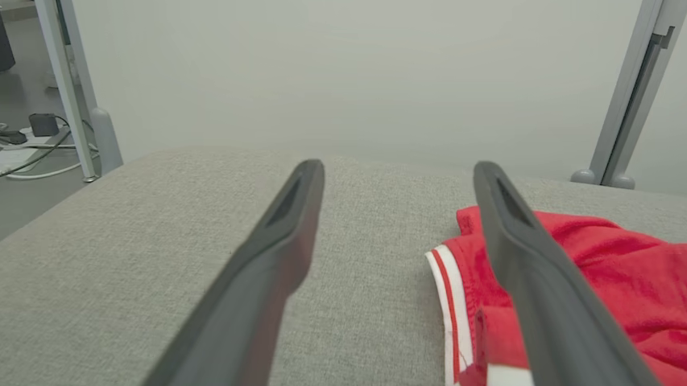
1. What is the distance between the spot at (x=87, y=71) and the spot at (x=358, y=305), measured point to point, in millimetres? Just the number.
865
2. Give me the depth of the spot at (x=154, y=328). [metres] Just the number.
0.259
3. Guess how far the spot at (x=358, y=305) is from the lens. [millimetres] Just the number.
262
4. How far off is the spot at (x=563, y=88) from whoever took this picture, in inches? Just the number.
23.5
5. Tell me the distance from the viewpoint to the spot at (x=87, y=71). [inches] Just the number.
34.1
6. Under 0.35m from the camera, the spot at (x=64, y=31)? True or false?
false
